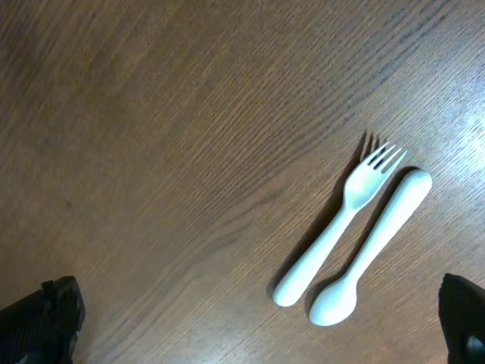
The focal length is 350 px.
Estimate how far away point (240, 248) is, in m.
0.28
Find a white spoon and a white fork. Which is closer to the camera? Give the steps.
White spoon: pixel (335, 300), depth ~ 28.9 cm
White fork: pixel (365, 183), depth ~ 25.4 cm
Depths: 25.4 < 28.9
Closer: white fork
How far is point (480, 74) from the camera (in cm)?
23.4
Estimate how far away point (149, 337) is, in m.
0.31
